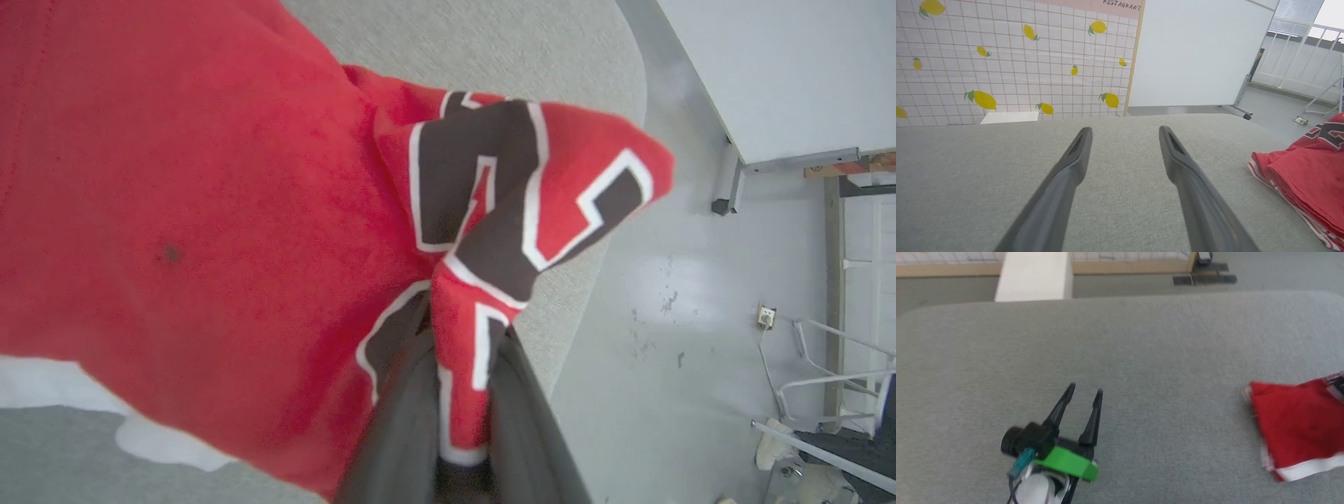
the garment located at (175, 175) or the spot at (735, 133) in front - The garment located at (175, 175).
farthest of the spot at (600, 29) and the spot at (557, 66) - The spot at (600, 29).
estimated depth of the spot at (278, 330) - 0.107m.
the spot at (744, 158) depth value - 1.105m.
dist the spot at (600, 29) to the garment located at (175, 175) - 0.346m.
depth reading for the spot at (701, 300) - 1.097m.
